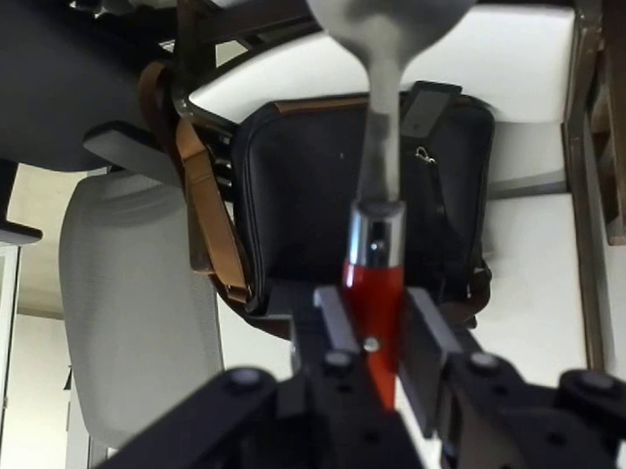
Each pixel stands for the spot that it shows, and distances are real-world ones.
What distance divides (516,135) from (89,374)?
0.965 metres

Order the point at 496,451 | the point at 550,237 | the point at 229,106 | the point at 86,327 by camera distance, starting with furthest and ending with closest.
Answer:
the point at 86,327 > the point at 550,237 > the point at 229,106 > the point at 496,451

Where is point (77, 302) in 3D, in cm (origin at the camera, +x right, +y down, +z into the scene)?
(-51.6, 14.9, 135.7)

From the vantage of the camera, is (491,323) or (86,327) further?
(86,327)

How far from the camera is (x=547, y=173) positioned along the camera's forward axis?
1.137m

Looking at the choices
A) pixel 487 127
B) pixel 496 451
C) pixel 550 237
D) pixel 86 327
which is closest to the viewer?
pixel 496 451

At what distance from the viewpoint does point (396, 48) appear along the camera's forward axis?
5.93 inches

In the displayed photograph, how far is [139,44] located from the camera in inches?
40.28

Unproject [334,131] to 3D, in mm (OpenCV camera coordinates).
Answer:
(27, -141, 890)

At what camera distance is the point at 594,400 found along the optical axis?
120mm

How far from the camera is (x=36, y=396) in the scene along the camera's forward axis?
10.369ft

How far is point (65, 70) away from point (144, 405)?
2.168 feet

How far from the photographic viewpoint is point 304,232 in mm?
921

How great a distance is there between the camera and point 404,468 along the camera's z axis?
0.301ft

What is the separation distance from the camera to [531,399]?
0.383ft

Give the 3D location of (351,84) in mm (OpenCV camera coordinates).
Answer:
(47, -187, 815)

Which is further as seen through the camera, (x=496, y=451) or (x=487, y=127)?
(x=487, y=127)

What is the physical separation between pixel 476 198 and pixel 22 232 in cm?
97.3

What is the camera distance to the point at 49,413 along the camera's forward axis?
317.4 centimetres

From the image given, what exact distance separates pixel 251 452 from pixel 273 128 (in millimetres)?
793

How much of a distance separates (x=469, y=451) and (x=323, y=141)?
793 mm

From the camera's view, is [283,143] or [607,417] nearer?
[607,417]
